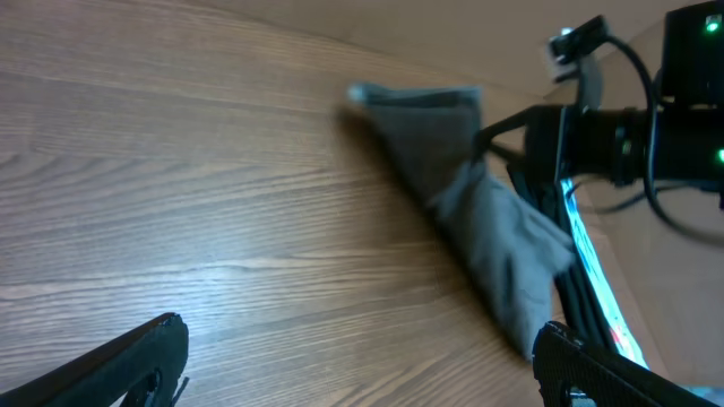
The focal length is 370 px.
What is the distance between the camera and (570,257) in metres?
0.697

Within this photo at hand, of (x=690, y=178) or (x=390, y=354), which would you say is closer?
(x=690, y=178)

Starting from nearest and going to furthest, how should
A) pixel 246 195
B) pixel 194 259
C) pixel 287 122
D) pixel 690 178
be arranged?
pixel 690 178
pixel 194 259
pixel 246 195
pixel 287 122

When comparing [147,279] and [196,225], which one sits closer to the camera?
[147,279]

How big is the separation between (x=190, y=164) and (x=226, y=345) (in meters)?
0.205

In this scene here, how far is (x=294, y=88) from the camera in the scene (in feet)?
1.808

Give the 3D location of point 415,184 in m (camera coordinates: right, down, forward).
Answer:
(0.082, -0.030, 0.571)

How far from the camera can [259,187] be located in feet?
1.505

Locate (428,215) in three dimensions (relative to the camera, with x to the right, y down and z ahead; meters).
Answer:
(0.106, 0.018, 0.602)

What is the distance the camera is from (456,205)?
536 millimetres

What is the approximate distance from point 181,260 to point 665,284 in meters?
0.979

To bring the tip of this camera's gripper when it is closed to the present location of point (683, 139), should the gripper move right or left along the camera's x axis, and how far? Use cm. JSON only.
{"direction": "right", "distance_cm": 22.9}

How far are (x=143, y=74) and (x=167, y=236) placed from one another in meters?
0.204

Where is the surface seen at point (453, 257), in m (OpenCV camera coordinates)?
(0.146, 0.086, 0.596)

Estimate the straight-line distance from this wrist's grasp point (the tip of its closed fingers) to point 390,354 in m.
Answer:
0.407

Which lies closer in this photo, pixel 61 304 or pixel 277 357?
pixel 61 304

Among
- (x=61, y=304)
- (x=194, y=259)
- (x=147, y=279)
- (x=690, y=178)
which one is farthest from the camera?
(x=194, y=259)

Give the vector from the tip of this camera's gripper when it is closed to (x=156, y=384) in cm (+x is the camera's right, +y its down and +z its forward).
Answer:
(-4.6, 0.7, -1.2)

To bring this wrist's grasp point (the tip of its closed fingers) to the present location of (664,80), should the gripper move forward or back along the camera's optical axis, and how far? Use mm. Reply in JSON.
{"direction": "forward", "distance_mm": 168}

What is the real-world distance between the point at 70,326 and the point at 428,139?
442mm

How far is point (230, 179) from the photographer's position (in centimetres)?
44.1

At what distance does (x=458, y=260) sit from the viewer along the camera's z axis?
601 mm

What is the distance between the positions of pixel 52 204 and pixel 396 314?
0.398 metres

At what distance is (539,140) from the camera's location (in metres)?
0.312

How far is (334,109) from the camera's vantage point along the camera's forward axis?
0.580 metres

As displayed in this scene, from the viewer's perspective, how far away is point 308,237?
46.8 cm

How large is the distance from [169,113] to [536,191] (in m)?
0.702
